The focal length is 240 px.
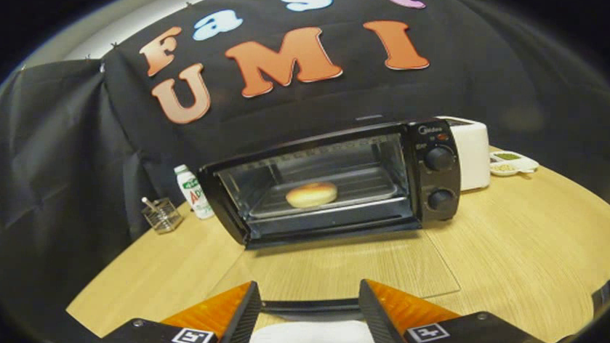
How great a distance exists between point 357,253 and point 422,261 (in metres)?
0.093

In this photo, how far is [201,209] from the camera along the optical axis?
63.6cm

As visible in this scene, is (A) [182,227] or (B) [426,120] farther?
(A) [182,227]

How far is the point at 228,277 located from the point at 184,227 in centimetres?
38.4

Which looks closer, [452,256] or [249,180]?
[452,256]

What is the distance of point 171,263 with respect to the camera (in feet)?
1.365

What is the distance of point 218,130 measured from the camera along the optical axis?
905 millimetres

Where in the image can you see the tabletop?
(533,251)

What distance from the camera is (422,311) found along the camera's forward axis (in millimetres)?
85

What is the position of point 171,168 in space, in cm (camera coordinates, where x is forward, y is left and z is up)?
(102.4, 63.9, 3.8)

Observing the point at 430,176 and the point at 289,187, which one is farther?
the point at 289,187

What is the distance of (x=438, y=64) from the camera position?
652 millimetres

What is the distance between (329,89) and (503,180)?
61.4cm

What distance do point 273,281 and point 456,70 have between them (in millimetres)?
907

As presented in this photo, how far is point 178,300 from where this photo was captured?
0.925 ft

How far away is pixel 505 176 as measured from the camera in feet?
1.250

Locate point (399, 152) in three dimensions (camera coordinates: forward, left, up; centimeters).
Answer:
(29.4, -12.3, 3.1)

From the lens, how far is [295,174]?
527 mm
